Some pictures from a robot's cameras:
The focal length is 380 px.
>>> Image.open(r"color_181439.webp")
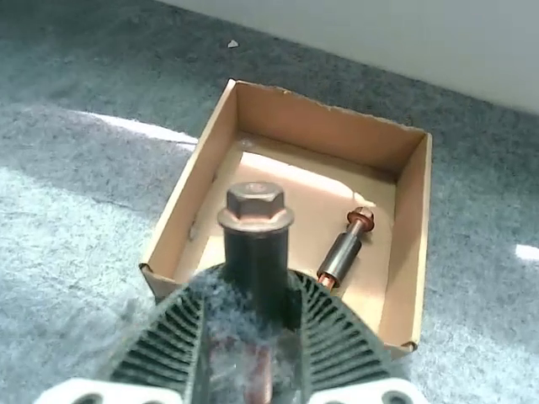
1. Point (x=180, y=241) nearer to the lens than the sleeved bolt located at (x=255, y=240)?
no
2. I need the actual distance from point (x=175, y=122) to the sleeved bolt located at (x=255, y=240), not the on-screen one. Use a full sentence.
The actual distance between point (x=175, y=122) and the sleeved bolt located at (x=255, y=240) is close to 25.1 centimetres.
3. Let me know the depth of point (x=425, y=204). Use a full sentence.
Point (x=425, y=204) has a depth from the camera of 23.8 centimetres.
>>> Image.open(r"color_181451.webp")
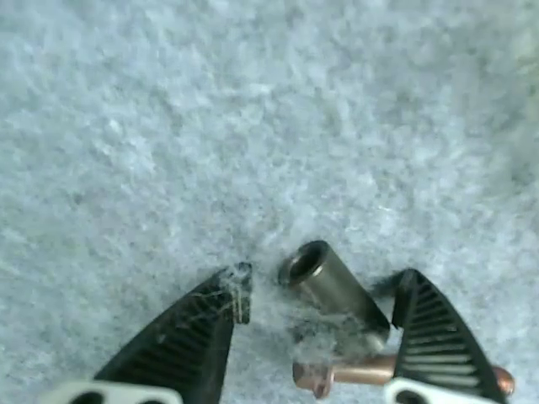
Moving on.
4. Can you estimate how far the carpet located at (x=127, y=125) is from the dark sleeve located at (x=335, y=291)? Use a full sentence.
The distance from the dark sleeve located at (x=335, y=291) to the carpet located at (x=127, y=125) is 6.9 centimetres.
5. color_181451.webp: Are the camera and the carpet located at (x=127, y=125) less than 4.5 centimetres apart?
no
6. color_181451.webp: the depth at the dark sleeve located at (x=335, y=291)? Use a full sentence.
The depth at the dark sleeve located at (x=335, y=291) is 10.2 centimetres.
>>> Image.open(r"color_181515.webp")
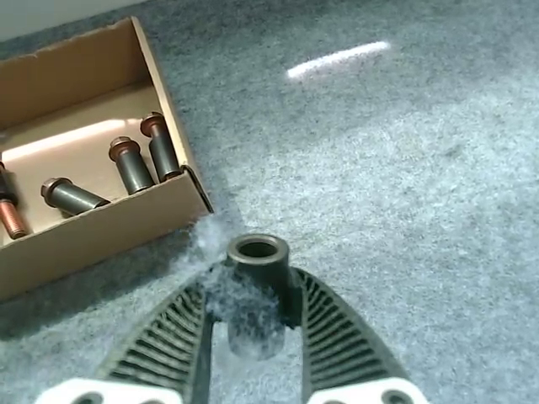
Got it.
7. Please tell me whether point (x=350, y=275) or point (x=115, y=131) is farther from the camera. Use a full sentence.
Seen from the camera, of point (x=350, y=275) and point (x=115, y=131) the further one is point (x=115, y=131).
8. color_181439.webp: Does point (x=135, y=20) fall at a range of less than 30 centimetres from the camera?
no
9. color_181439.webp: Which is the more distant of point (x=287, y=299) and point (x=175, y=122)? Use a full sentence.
Between point (x=287, y=299) and point (x=175, y=122), the object deeper in the scene is point (x=175, y=122).
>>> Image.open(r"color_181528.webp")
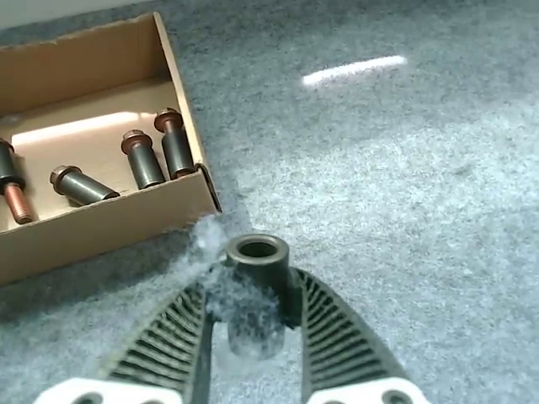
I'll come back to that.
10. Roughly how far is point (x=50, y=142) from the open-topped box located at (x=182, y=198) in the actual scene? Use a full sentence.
The direct distance between point (x=50, y=142) and the open-topped box located at (x=182, y=198) works out to 13.9 centimetres.
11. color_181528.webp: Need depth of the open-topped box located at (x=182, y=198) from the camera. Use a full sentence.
The camera sees the open-topped box located at (x=182, y=198) at a depth of 21.1 centimetres.
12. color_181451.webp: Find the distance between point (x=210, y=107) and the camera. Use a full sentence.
Measured from the camera, point (x=210, y=107) is 9.5 centimetres away.
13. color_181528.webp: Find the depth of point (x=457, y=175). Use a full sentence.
Point (x=457, y=175) appears at a camera distance of 24.8 centimetres.
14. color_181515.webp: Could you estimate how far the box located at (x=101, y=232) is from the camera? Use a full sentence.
The box located at (x=101, y=232) is at a depth of 20.8 centimetres.
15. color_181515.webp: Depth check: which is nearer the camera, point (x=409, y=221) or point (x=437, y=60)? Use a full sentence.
Of point (x=437, y=60) and point (x=409, y=221), the one nearer the lens is point (x=409, y=221).
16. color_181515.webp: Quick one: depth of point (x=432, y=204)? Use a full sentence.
Point (x=432, y=204) appears at a camera distance of 23.0 centimetres.
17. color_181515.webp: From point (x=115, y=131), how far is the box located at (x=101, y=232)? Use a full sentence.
A string stretched from point (x=115, y=131) to the box located at (x=101, y=232) would measure 10.7 centimetres.
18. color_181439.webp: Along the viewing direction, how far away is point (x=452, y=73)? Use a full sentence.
Looking through the camera, point (x=452, y=73) is about 37.2 centimetres away.
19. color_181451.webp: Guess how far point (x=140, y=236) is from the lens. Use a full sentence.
Point (x=140, y=236) appears at a camera distance of 11.1 centimetres.
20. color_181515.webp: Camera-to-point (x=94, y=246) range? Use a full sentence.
Point (x=94, y=246) lies at roughly 21.7 centimetres from the camera.
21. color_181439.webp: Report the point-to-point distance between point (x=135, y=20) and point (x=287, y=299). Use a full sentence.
As the crow flies, point (x=135, y=20) to point (x=287, y=299) is 37.7 centimetres.
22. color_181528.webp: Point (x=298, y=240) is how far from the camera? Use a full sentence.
The camera sees point (x=298, y=240) at a depth of 22.9 centimetres.
